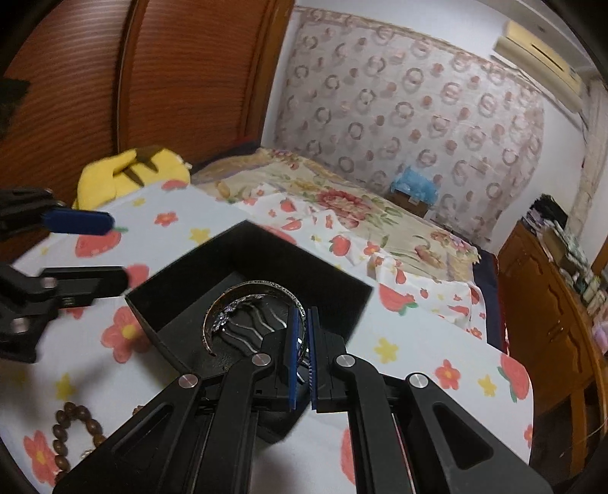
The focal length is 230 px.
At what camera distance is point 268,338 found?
0.096 m

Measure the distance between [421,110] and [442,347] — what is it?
6.195 feet

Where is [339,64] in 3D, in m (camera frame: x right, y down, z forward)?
(0.308, -1.604, 1.448)

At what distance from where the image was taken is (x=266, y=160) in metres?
1.153

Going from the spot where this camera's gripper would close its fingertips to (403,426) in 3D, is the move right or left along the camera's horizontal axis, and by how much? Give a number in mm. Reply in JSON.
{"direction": "right", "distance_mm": 33}

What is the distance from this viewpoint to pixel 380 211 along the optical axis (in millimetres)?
1100

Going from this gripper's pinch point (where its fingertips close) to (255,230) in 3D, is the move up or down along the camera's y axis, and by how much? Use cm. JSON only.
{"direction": "up", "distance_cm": 5.9}

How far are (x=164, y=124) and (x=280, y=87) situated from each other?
5.012 ft

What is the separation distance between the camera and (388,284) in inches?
24.51

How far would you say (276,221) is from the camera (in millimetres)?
789

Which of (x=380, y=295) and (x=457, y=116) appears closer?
(x=380, y=295)

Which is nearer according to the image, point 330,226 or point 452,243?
point 330,226

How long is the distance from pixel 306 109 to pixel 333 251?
66.18 inches

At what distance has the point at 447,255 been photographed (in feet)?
3.104

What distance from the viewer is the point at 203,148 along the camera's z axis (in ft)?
3.156

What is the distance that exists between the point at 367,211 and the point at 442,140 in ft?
3.693

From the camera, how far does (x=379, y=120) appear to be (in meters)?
1.594

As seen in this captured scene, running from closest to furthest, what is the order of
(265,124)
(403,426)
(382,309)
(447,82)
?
(403,426) → (382,309) → (447,82) → (265,124)

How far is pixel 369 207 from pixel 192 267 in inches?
41.51

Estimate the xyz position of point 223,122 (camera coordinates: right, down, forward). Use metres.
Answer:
(-0.397, -0.665, 0.980)

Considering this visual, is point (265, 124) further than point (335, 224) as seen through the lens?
Yes

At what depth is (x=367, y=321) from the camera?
0.717 feet

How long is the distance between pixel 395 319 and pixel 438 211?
1870mm

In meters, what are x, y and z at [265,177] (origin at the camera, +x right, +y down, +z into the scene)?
(-0.174, -0.361, 1.022)

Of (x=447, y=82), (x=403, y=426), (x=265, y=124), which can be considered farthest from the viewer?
(x=265, y=124)

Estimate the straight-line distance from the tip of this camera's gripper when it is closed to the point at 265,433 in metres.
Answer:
0.066

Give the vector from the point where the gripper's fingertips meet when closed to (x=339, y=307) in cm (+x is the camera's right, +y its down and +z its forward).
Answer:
(2.9, 0.6, 5.7)
